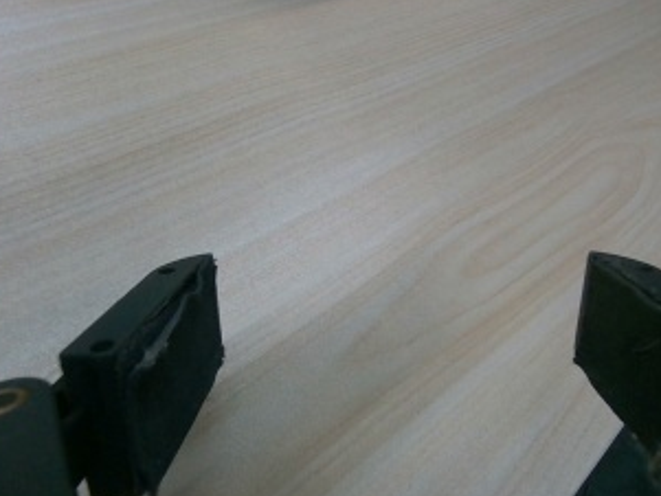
Please report the distance between the lens and point (431, 139). In cm, please. Round it. Digits only.
Answer: 18
is point (12, 7) further away than 24 cm from cam
Answer: no
Depth of point (113, 273) from the viewer in cm? Round it. Digits only.
Answer: 12
Roughly how far is point (113, 273) from point (363, 152) in the actual scene in cm? Round it. Digits only.
Answer: 9
